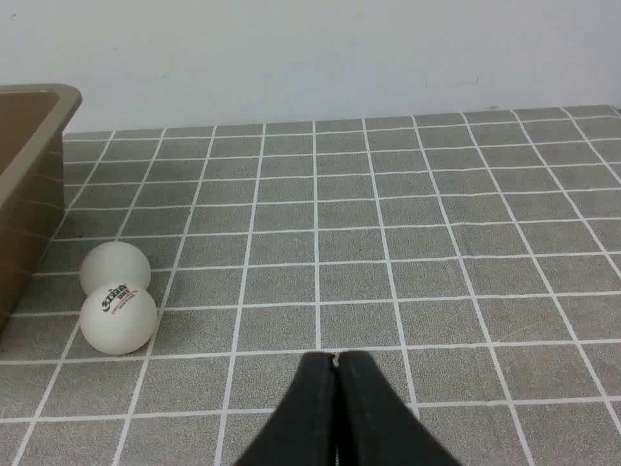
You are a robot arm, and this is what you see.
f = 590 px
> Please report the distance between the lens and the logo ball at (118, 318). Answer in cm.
Somewhere near 31.2 centimetres.
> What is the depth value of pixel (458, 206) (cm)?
Somewhere near 44.1 centimetres.
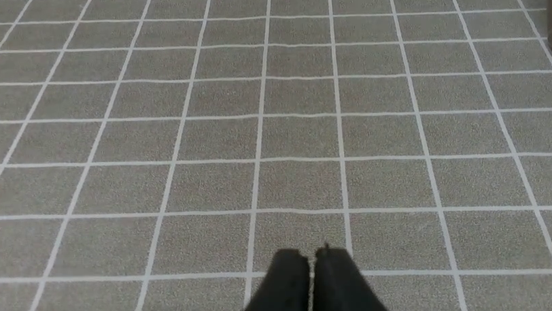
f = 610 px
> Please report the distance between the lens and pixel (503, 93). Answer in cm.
Somewhere near 39.3 centimetres.
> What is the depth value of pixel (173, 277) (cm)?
Somewhere near 29.1 centimetres.
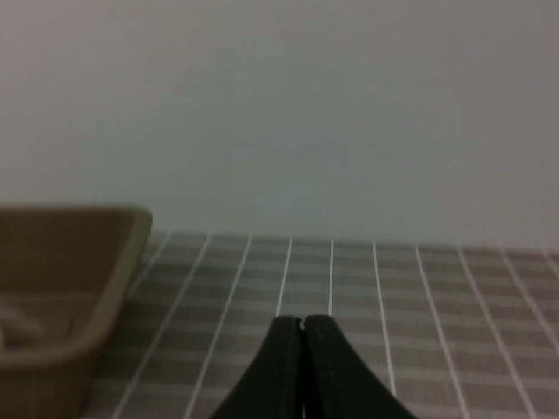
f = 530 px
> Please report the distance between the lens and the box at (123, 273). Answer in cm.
Somewhere near 40.8 centimetres.
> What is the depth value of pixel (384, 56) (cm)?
Somewhere near 52.4 centimetres.
